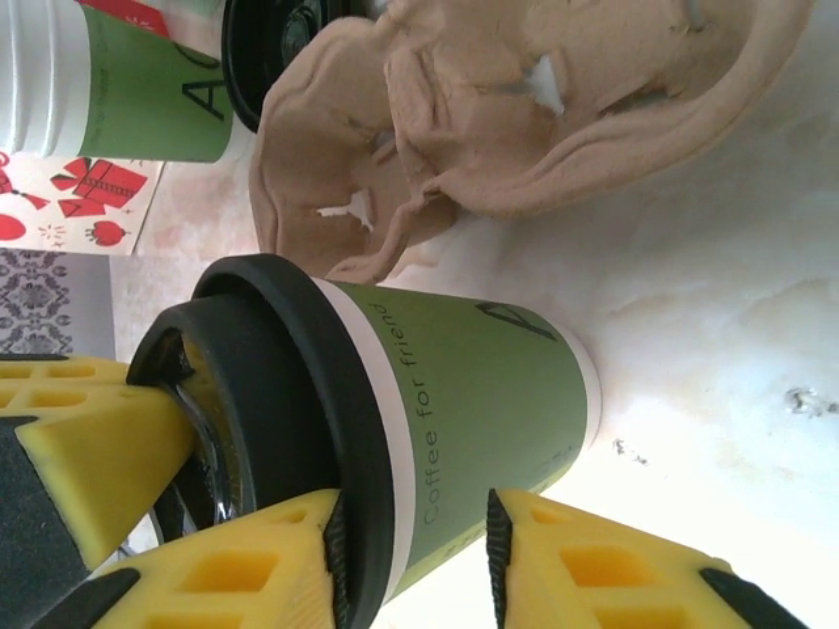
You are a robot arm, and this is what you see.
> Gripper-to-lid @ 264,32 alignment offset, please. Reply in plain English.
Depth aside, aligning with the lid @ 264,32 needs a move of 8.2 cm to the left and 9.2 cm up.
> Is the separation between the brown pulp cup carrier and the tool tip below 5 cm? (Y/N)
N
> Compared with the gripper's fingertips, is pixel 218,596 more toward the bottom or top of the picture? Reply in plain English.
Pixel 218,596 is closer to the bottom edge than the gripper's fingertips.
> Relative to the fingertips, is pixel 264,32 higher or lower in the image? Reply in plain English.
In the image, pixel 264,32 appears higher than the fingertips.
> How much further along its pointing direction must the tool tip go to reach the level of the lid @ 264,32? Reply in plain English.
The gripper's remaining advance to be level with the lid @ 264,32 is 24.1 cm.
